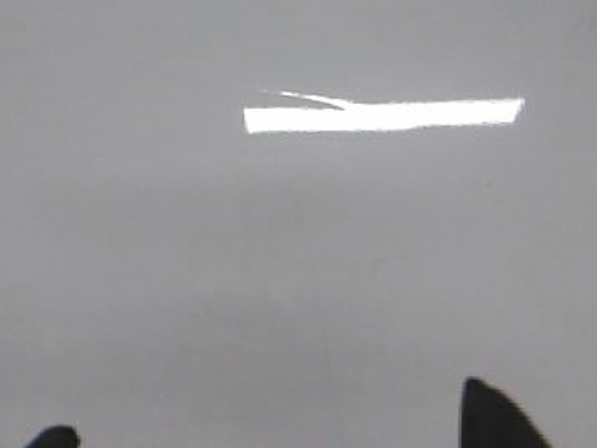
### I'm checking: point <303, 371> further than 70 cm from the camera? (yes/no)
No

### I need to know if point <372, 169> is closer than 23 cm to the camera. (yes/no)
No

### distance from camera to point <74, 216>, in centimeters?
36 cm

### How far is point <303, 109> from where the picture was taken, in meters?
0.35 m

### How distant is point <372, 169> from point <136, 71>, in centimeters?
11 cm

